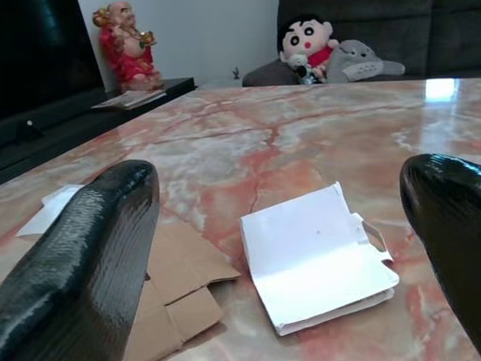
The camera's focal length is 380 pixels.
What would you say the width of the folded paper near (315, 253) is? 93 millimeters.
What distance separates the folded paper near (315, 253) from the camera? 278 millimeters.
